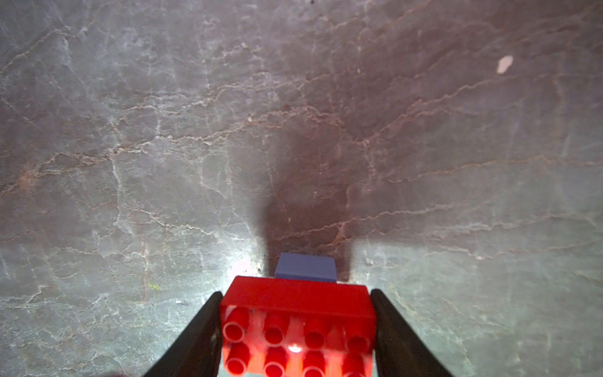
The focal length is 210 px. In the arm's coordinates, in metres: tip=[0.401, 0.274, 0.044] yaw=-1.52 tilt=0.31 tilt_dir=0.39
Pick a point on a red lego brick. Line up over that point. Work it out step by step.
Red lego brick: at (298, 327)
Spot straight below the gripper: (299, 305)
Gap right in the picture ≈ 0.001 m
Gap up in the picture ≈ 0.000 m
Picture right, in the arm's axes = (cos(yaw), sin(yaw)) = (cos(-1.52), sin(-1.52)) = (0.051, -0.999)
Picture up, in the arm's axes = (-sin(yaw), cos(yaw)) = (0.999, 0.051)
Move = gap right × picture right + gap up × picture up = 0.001 × (0.051, -0.999) + 0.000 × (0.999, 0.051) = (0.000, -0.001) m
Target = tip + move = (0.401, 0.274) + (0.000, -0.001) = (0.401, 0.273) m
Length of the move = √(0.000² + (-0.001)²) = 0.001 m
Already lined up (within 0.02 m)? 0.001 < 0.02, so yes
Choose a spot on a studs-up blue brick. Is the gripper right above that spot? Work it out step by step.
Studs-up blue brick: at (300, 267)
Spot straight below the gripper: (299, 305)
Gap right in the picture ≈ -0.002 m
Gap up in the picture ≈ 0.007 m
Picture right, in the arm's axes = (cos(yaw), sin(yaw)) = (cos(-1.52), sin(-1.52)) = (0.051, -0.999)
Picture up, in the arm's axes = (-sin(yaw), cos(yaw)) = (0.999, 0.051)
Move = gap right × picture right + gap up × picture up = -0.002 × (0.051, -0.999) + 0.007 × (0.999, 0.051) = (0.007, 0.002) m
Target = tip + move = (0.401, 0.274) + (0.007, 0.002) = (0.408, 0.276) m
Length of the move = √(0.007² + 0.002²) = 0.007 m
Lined up (within 0.02 m)? 0.007 < 0.02, so yes
